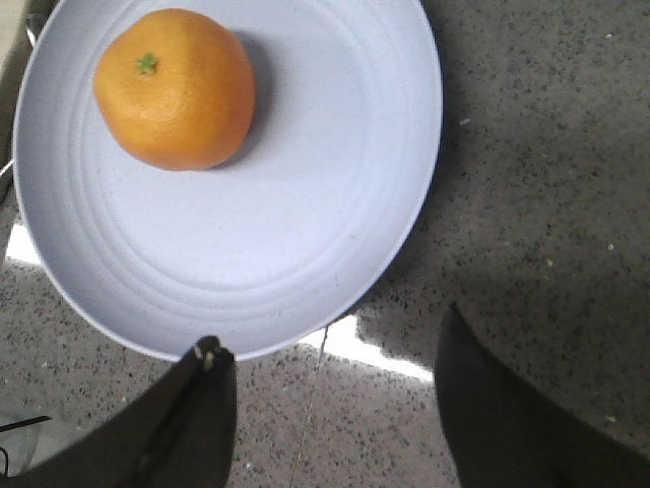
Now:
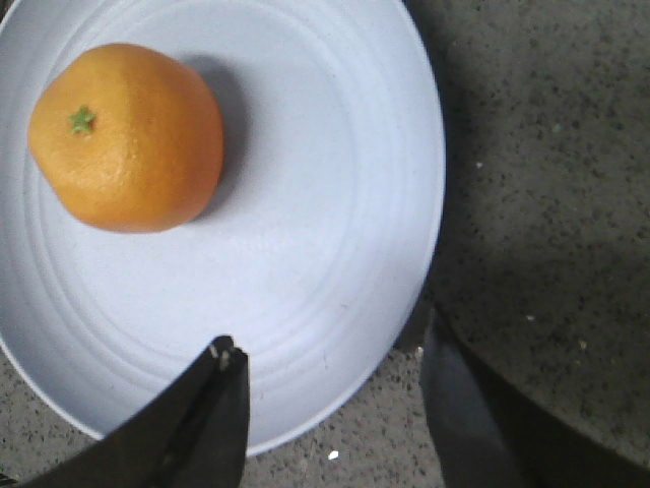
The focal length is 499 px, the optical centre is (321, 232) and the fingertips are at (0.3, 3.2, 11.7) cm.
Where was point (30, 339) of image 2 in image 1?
[70, 269]
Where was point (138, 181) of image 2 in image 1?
[192, 114]
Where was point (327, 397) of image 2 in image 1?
[335, 305]
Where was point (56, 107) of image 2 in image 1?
[123, 54]
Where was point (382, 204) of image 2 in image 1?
[387, 151]
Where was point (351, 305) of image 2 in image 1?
[360, 234]
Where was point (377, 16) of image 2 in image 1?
out of view
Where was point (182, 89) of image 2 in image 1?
[229, 46]
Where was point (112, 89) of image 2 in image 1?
[173, 40]
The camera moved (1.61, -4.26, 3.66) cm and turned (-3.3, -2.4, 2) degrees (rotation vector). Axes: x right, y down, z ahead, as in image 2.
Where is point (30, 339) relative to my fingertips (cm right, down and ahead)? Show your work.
Same point in image 1: (70, 269)
Lens distortion: small
Without the rotation = (70, 269) rotated by (3.3, 2.4, -2) degrees = (97, 248)
Disparity in y = 248 − 339 = -91 px
Pixels from centre = 248 − 232 = 16 px
Depth = (focal length × move down − pixels from centre × move ahead) / disparity = (499 × (-4.26) − 16 × 3.66) / (-91) = (-2125.74 − 58.56) / (-91) = -2184.3 / (-91) = 24.0 cm
Right of the camera ≈ -13.8 cm
Down from the camera ≈ 5.1 cm
Offset = (right, down, depth) − fingertips = (-13.8, 5.1, 24.0) − (0.3, 3.2, 11.7) = (-14.1, 1.9, 12.3) cm
If I closed now, would that point be between the fingertips? no
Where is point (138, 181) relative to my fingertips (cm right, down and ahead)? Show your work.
Same point in image 1: (192, 114)
Lens distortion: small
Without the rotation = (192, 114) rotated by (3.3, 2.4, -2) degrees = (208, 89)
Disparity in y = 89 − 181 = -92 px
Pixels from centre = 89 − 232 = -143 px
Depth = (focal length × move down − pixels from centre × move ahead) / disparity = (499 × (-4.26) − (-143) × 3.66) / (-92) = (-2125.74 − (-523.38)) / (-92) = -1602.36 / (-92) = 17.4 cm
Right of the camera = (x − centre x) × depth / focal length = (138 − 321) × 17.4 / 499 = -6.4 cm
Down from the camera = (y − centre y) × depth / focal length = (181 − 232) × 17.4 / 499 = -1.8 cm
Offset = (right, down, depth) − fingertips = (-6.4, -1.8, 17.4) − (0.3, 3.2, 11.7) = (-6.7, -5.0, 5.7) cm
If I closed now, would that point be between the fingertips? no
